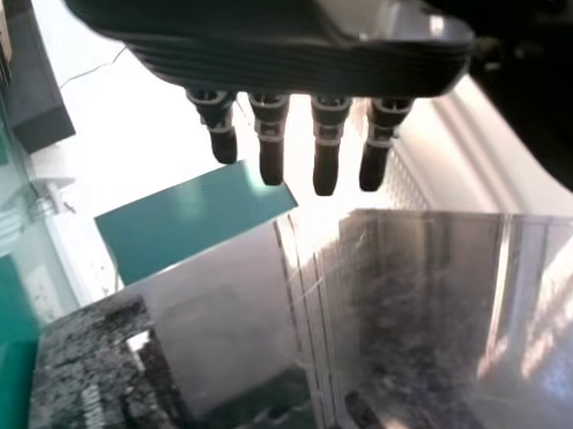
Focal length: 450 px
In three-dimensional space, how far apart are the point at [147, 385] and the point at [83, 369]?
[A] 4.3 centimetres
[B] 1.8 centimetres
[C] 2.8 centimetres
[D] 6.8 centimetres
[D] 6.8 centimetres
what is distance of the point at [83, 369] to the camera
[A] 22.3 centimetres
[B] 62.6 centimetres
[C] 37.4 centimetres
[A] 22.3 centimetres
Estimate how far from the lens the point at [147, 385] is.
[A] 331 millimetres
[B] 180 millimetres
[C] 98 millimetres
[B] 180 millimetres
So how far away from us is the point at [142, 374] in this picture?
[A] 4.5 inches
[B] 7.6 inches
[B] 7.6 inches
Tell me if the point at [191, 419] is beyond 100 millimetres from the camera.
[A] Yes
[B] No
[A] Yes
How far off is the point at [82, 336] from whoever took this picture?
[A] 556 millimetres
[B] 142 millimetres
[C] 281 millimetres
[C] 281 millimetres
